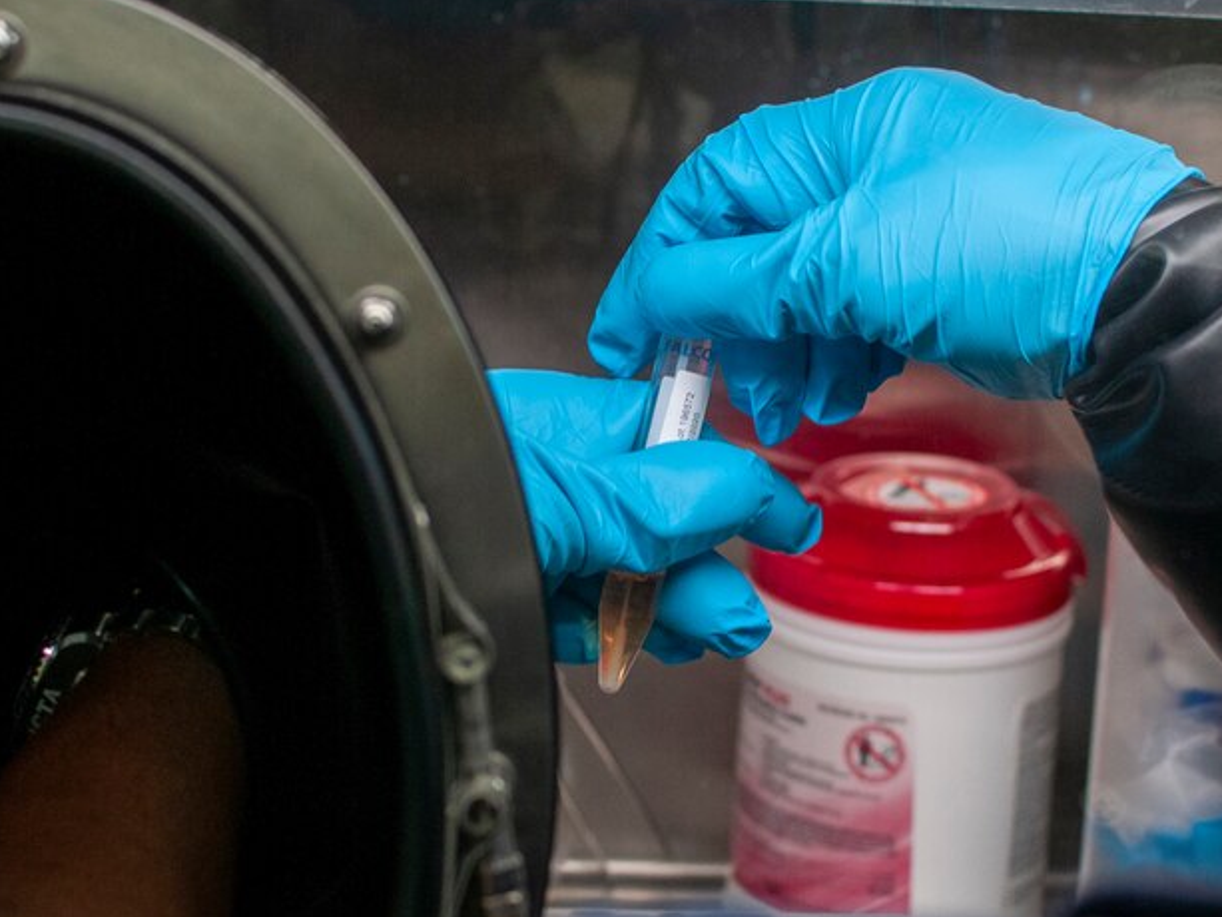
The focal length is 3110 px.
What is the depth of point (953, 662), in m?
1.072
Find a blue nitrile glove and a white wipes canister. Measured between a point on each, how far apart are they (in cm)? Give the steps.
Blue nitrile glove: pixel (884, 246), depth ≈ 93.5 cm
White wipes canister: pixel (906, 700), depth ≈ 107.7 cm
Difference in the image plane ≈ 14.7 cm
Depth difference = 107.7 - 93.5 = 14.2 cm
Straight-line distance = √(difference in the image plane² + depth difference²) = √(14.7² + 14.2²) = 20.4 cm
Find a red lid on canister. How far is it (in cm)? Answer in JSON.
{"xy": [927, 549], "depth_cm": 106.7}
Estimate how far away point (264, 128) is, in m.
0.690
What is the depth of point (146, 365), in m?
0.866
